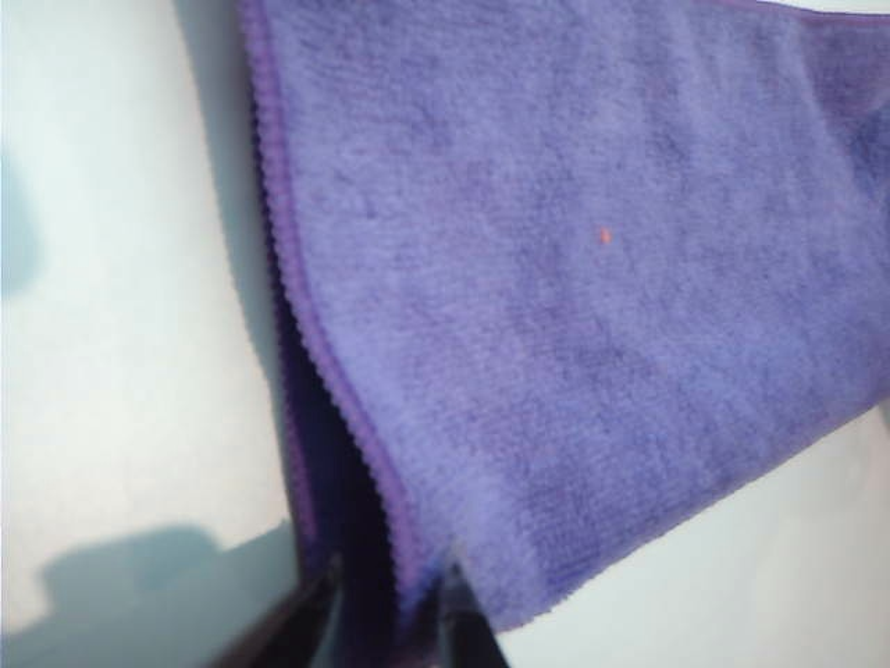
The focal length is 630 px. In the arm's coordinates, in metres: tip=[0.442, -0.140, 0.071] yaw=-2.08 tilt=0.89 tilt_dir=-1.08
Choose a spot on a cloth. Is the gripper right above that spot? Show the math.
Cloth: pixel (581, 230)
Going straight down, the gripper lands at: (336, 568)
Gap right in the picture ≈ 0.057 m
Gap up in the picture ≈ 0.075 m
Picture right, in the arm's axes = (cos(yaw), sin(yaw)) = (cos(-2.08), sin(-2.08)) = (-0.487, -0.873)
Picture up, in the arm's axes = (-sin(yaw), cos(yaw)) = (0.873, -0.487)
Move = gap right * picture right + gap up * picture up = 0.057 * (-0.487, -0.873) + 0.075 * (0.873, -0.487) = (0.038, -0.086) m
Target = tip + move = (0.442, -0.140) + (0.038, -0.086) = (0.480, -0.226) m
Length of the move = sqrt(0.038^2 + (-0.086)^2) = 0.094 m
Lined up (within 0.02 m)? 0.094 >= 0.02, so no
